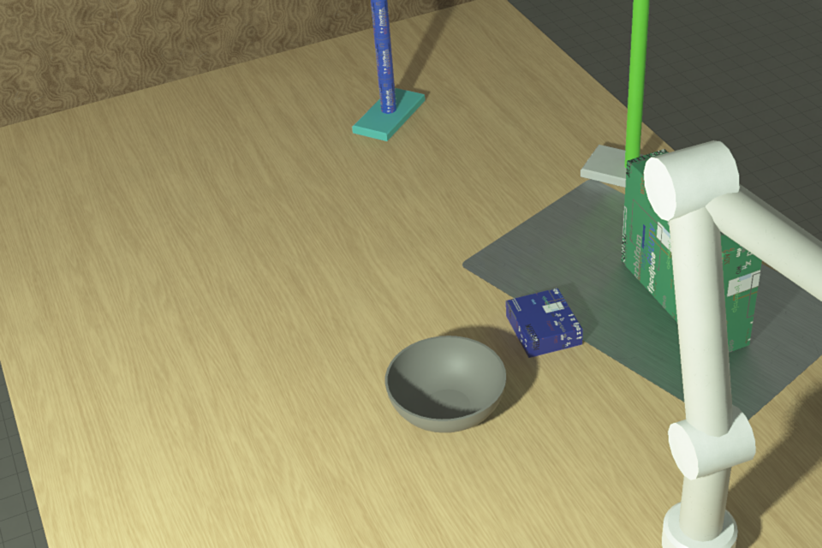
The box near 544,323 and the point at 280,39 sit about 0.8 meters from each other.
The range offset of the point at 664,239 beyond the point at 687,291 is 0.4 meters.
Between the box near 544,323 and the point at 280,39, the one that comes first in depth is the box near 544,323.
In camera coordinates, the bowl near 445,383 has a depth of 1.5 meters.
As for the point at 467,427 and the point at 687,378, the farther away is the point at 467,427.
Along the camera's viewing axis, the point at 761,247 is 1.1 meters out.
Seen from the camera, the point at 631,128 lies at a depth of 1.7 meters.
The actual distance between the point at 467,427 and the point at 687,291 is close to 0.4 meters.
